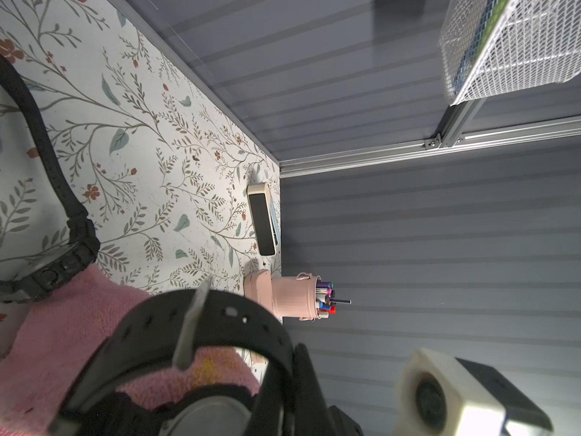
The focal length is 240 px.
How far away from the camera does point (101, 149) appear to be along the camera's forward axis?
235 millimetres

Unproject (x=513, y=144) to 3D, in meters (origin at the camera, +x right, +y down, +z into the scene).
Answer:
(0.555, -0.171, 0.615)

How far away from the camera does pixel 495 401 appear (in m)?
0.099

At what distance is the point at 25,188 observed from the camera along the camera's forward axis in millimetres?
180

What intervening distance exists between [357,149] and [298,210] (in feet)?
0.789

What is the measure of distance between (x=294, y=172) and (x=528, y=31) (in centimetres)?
60.2

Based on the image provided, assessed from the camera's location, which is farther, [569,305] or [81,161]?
[569,305]

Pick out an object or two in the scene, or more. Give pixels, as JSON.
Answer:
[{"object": "black watch", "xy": [203, 331]}]

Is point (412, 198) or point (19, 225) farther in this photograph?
point (412, 198)

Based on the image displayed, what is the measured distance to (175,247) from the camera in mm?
317

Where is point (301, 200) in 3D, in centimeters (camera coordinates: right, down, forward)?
(3.3, -5.0, 76.7)

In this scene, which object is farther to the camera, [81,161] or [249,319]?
[81,161]

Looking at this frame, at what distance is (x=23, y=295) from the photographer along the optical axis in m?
0.146

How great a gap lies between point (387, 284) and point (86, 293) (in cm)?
64.0

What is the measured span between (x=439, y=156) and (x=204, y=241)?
63.4 centimetres

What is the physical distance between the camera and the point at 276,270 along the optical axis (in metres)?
0.650

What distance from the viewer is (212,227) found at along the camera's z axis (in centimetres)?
39.3

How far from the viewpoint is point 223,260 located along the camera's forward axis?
417 mm
